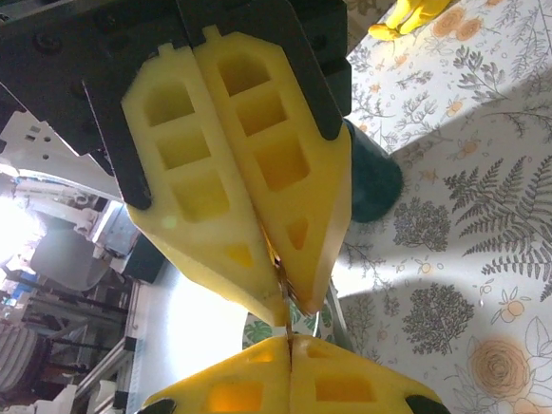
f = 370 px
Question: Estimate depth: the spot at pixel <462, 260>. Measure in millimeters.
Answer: 304 mm

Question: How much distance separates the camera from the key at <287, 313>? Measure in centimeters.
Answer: 7.8 cm

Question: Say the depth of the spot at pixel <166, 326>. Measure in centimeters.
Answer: 72.2 cm

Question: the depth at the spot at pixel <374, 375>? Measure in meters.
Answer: 0.068 m

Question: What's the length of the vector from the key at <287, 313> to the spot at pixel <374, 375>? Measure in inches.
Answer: 0.8 in

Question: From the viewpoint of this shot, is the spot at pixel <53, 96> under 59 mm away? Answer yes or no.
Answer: no

